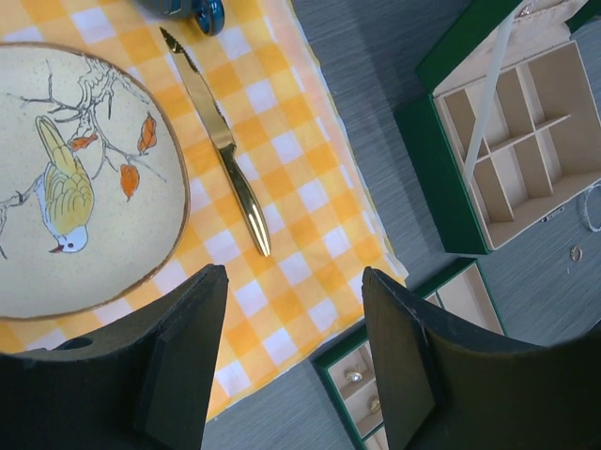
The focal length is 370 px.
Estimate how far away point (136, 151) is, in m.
0.296
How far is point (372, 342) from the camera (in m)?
0.128
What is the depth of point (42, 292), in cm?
26.7
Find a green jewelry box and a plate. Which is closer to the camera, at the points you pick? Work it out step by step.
Green jewelry box: at (539, 155), depth ≈ 43.6 cm
Plate: at (95, 191), depth ≈ 28.6 cm
Compare the depths: 28.6 < 43.6
Closer: plate
